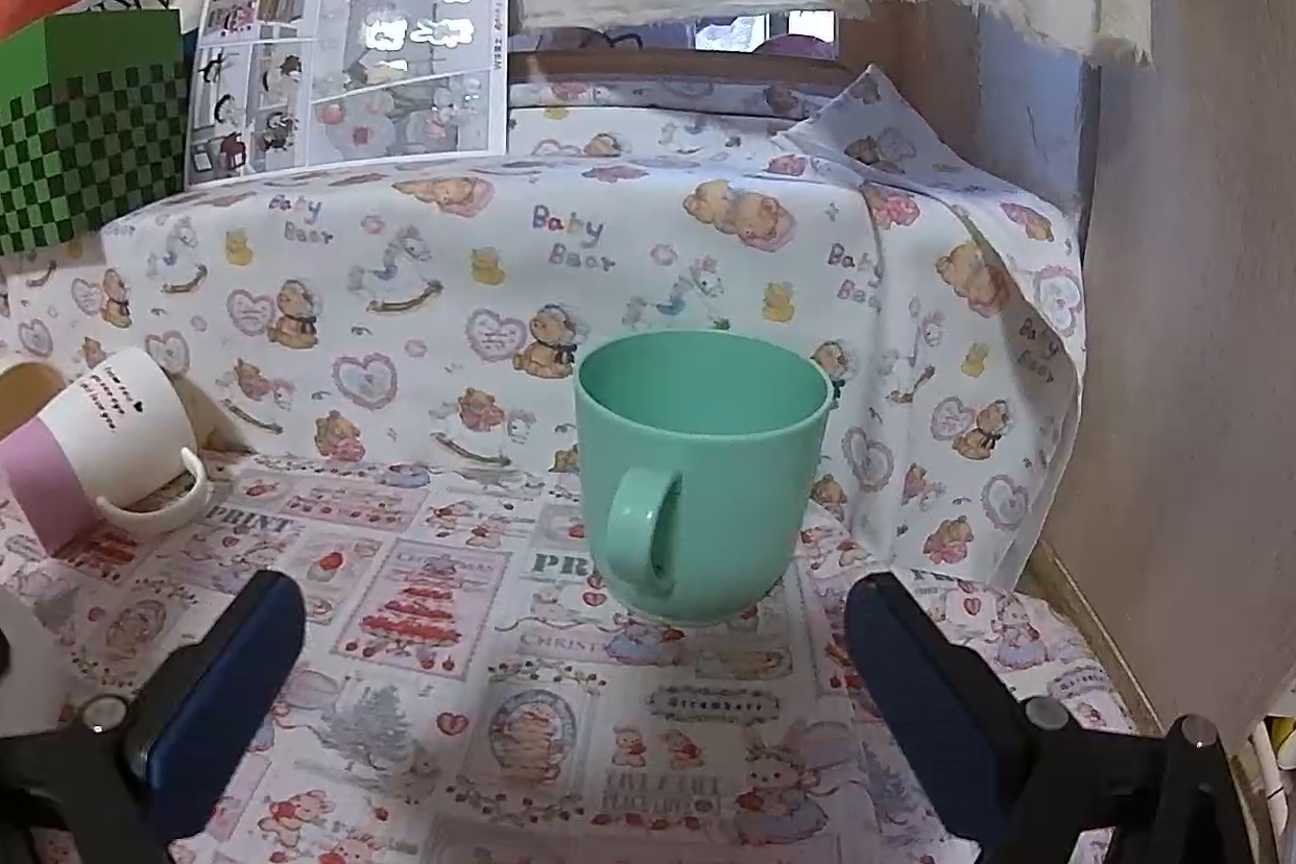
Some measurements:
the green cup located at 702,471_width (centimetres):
8
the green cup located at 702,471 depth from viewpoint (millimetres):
187
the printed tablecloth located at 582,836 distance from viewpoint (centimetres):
15
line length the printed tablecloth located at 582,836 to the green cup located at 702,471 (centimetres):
11
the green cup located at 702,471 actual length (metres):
0.12
